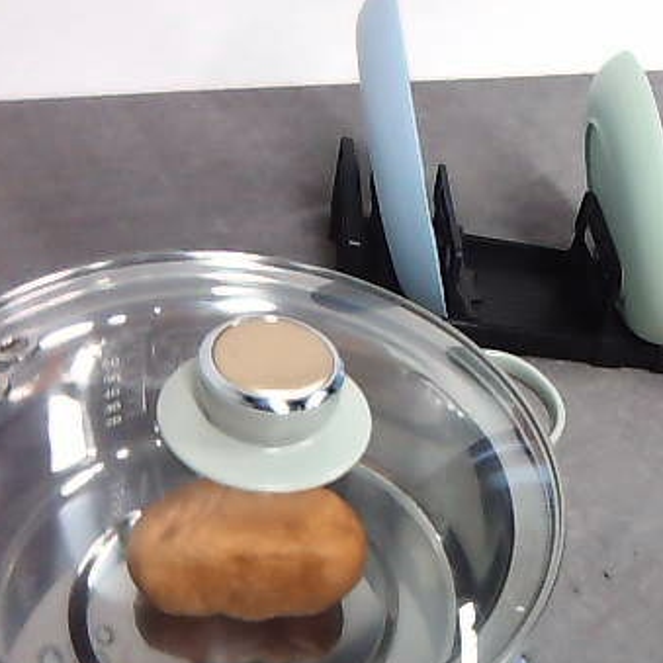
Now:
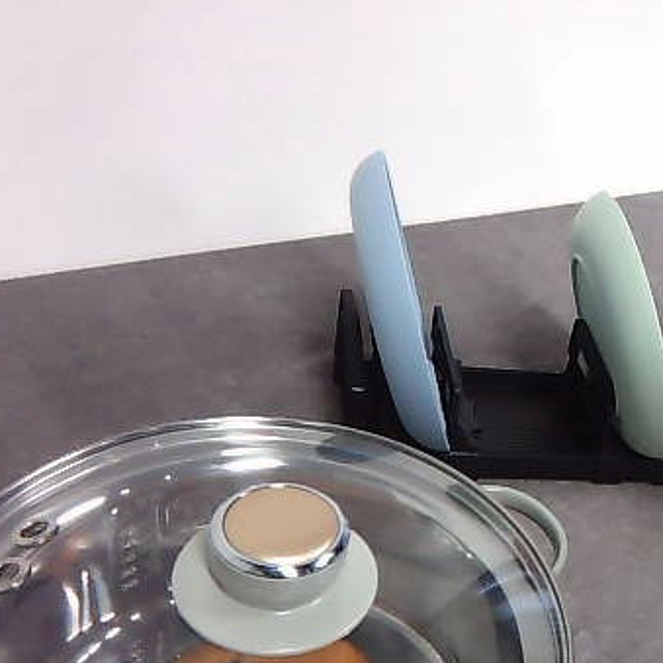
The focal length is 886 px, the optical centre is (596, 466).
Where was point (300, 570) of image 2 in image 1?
[291, 405]
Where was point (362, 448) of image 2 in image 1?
[358, 299]
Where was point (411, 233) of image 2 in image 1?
[417, 89]
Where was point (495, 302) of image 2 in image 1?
[502, 170]
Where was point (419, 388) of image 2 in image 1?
[419, 247]
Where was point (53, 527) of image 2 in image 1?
[34, 346]
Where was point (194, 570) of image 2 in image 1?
[181, 398]
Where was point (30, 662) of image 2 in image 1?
[12, 486]
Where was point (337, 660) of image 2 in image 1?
[325, 510]
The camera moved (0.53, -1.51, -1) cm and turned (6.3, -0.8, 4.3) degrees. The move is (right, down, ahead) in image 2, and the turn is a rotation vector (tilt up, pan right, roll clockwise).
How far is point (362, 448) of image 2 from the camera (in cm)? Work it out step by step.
In image 1: (358, 299)
Lens distortion: small
With the camera's turn undone = (358, 299) rotated by (-6.3, 0.8, -4.3) degrees = (366, 416)
Shift in y = 416 - 448 = -32 px
Pixels from centre = 416 - 466 = -50 px
Depth = (focal length · move down - pixels from centre · move ahead) / shift = (886 · (-1.51) - (-50) · (-1)) / (-32) = (-1337.86 - 50) / (-32) = -1387.86 / (-32) = 43.4 cm
